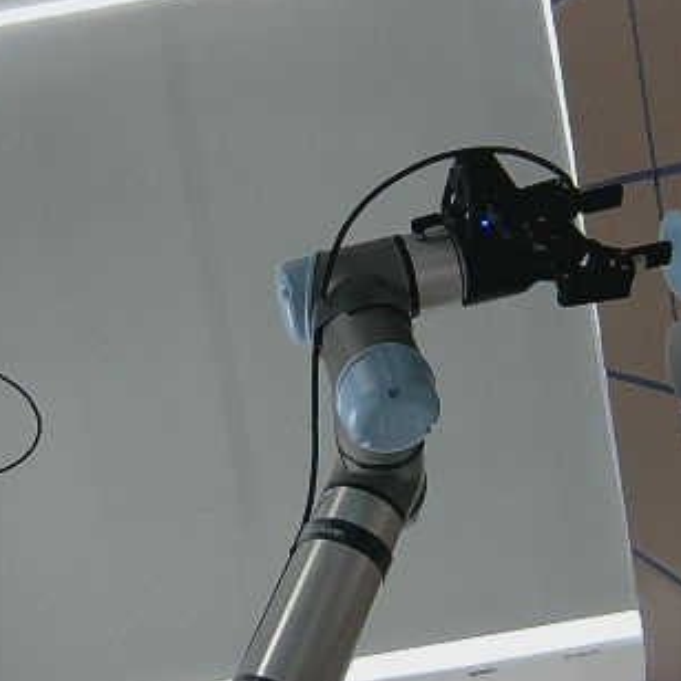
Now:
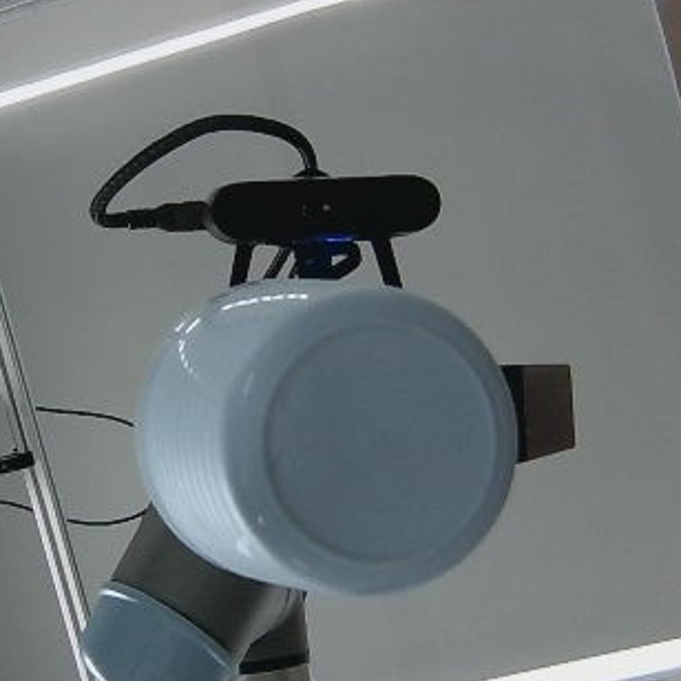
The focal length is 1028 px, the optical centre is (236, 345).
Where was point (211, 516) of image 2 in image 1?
moved
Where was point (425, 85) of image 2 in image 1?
[323, 73]
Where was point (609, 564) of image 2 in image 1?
[456, 556]
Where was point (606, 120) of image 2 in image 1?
[492, 128]
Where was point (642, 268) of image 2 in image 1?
hidden
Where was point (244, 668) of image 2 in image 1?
moved
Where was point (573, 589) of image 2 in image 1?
[421, 577]
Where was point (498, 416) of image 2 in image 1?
moved
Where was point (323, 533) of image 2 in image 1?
moved
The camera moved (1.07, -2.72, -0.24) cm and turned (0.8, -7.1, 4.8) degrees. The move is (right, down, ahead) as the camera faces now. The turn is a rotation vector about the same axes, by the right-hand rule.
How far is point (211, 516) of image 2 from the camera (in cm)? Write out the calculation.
Same point in image 1: it moved, so can't triangulate
Estimated depth ~ 22.3 cm
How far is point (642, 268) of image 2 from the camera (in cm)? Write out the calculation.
Same point in image 1: hidden, so can't triangulate
Estimated depth ~ 228.6 cm
